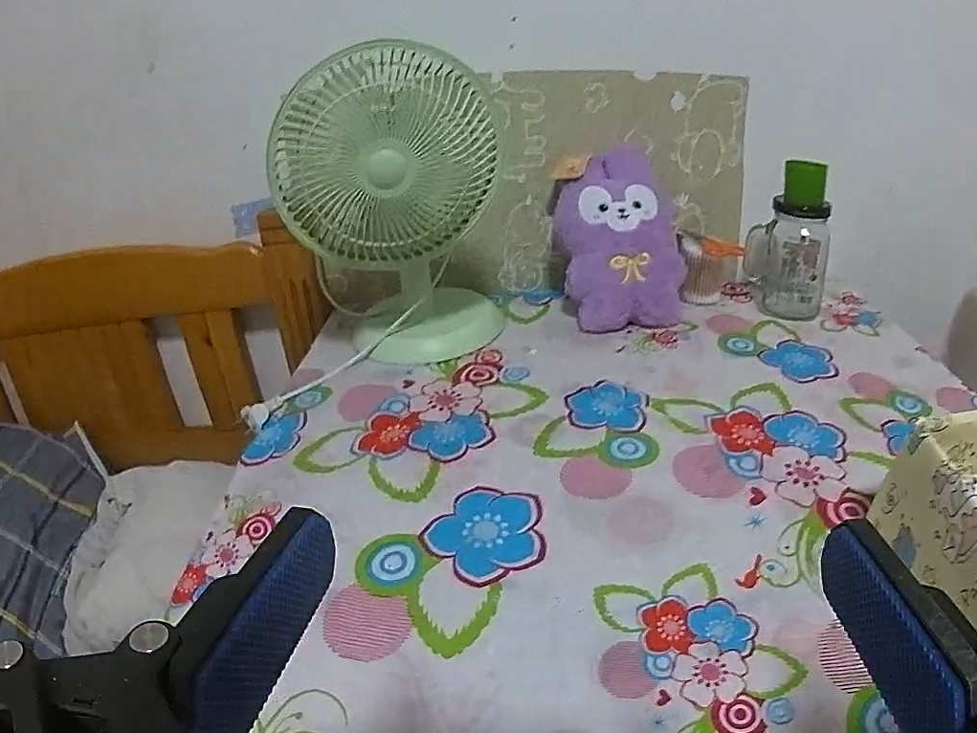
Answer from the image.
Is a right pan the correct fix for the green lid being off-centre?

yes

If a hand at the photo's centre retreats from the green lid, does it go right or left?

left

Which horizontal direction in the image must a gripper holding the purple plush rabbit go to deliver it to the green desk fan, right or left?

left

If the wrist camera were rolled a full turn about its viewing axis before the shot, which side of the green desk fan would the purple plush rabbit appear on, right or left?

right

